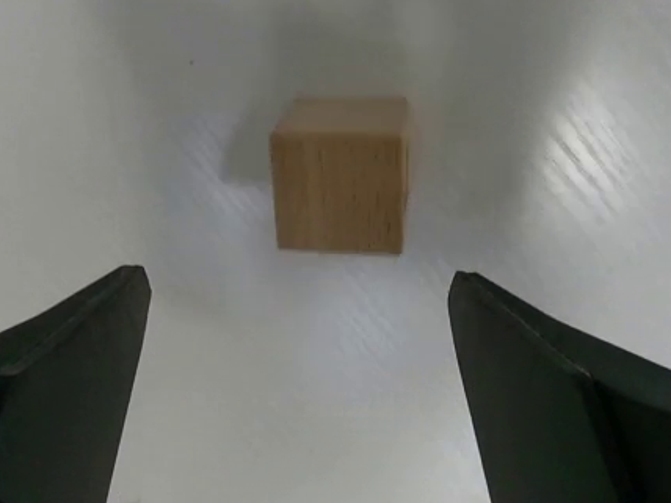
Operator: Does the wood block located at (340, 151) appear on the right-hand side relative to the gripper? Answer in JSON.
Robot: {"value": true}
